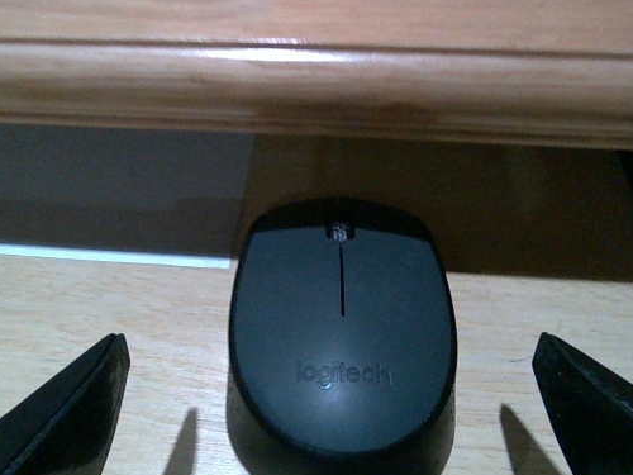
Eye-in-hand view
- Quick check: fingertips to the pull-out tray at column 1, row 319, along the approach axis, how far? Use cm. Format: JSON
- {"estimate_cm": 5.0}
